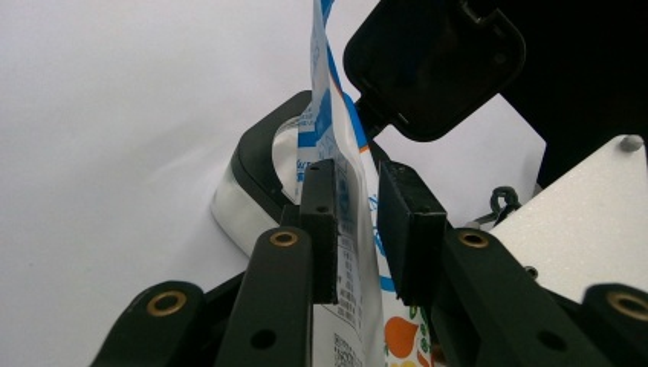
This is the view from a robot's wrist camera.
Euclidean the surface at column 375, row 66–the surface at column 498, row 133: 12 inches
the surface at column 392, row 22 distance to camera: 7 inches
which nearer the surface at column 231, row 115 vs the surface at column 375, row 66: the surface at column 375, row 66
